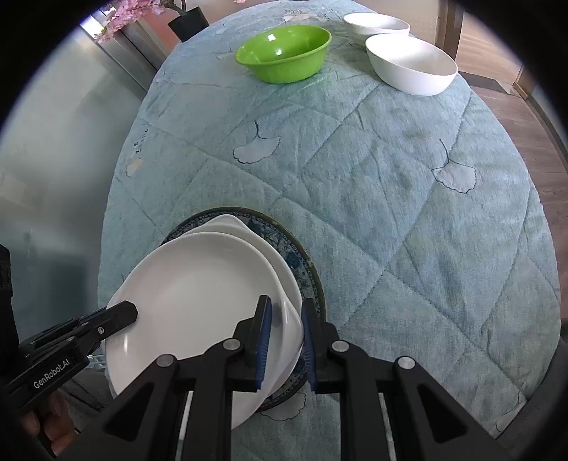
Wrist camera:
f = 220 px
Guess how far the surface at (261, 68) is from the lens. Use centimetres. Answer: approx. 19 cm
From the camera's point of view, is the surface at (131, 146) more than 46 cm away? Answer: no
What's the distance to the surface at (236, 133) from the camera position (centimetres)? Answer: approx. 22 cm
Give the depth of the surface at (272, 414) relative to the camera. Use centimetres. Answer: approx. 14 cm
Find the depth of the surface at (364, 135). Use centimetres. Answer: approx. 17 cm
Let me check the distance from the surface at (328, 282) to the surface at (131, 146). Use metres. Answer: approx. 0.40 m
